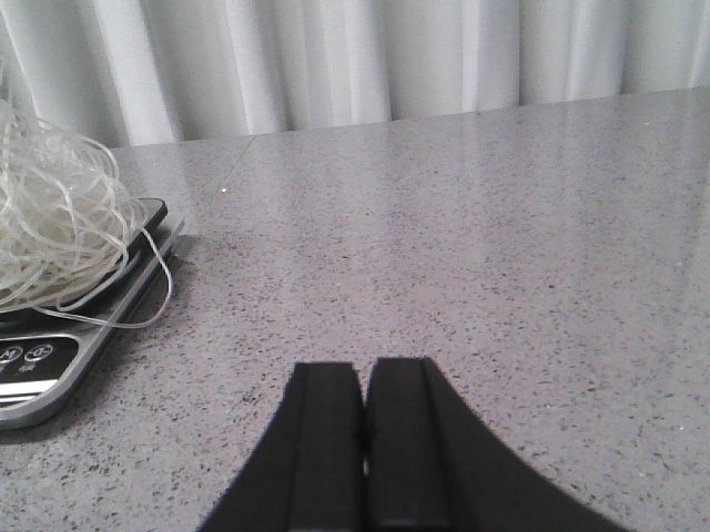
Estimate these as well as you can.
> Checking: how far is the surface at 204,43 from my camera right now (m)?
0.665m
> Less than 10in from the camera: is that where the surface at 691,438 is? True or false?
true
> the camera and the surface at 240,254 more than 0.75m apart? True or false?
false
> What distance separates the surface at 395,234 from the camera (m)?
0.381m
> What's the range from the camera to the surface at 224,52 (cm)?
66.6cm
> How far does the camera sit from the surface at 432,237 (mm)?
371mm
